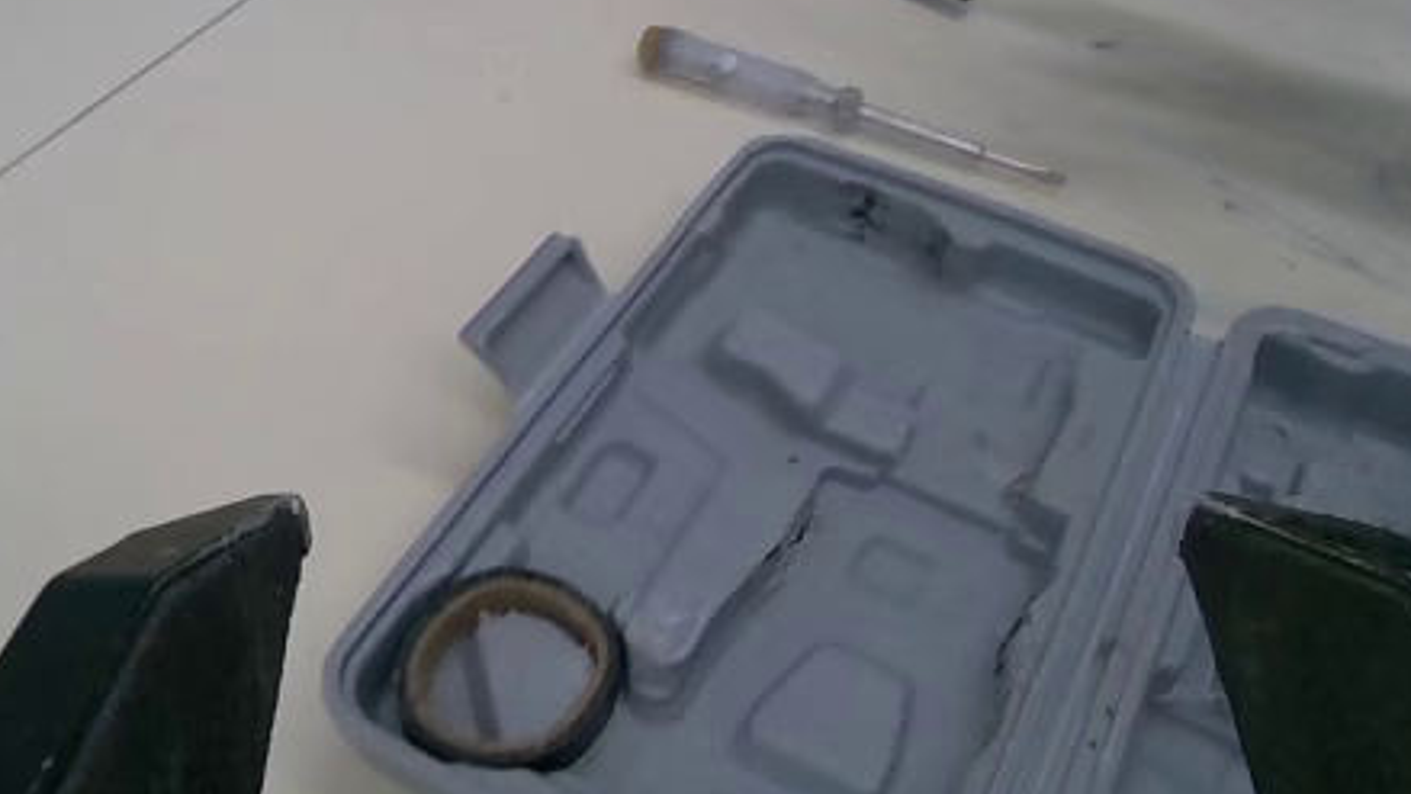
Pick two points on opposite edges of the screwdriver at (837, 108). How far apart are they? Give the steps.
Real size ≈ 13.0 cm
Endpoints: (639, 44), (1061, 182)
Size in the image = sqrt((1061 - 639)^2 + (182 - 44)^2) = 444 px
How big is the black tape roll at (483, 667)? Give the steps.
Real size ≈ 4.2 cm
Endpoints: (396, 662), (624, 675)
Size in the image = sqrt((624 - 396)^2 + (675 - 662)^2) = 228 px
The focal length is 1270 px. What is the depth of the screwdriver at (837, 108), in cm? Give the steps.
Distance = focal length * real size / size in the image = 1270 * 13.0 / 444 = 37.2 cm
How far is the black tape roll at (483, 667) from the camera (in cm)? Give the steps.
Distance = focal length * real size / size in the image = 1270 * 4.2 / 228 = 23.4 cm
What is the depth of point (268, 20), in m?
0.40
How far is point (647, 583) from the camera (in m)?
0.25
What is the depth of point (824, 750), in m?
0.23
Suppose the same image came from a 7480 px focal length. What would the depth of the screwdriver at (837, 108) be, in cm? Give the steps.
Distance = focal length * real size / size in the image = 7480 * 13.0 / 444 = 219.0 cm
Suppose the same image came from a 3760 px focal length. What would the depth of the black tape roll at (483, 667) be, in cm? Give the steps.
Distance = focal length * real size / size in the image = 3760 * 4.2 / 228 = 69.3 cm
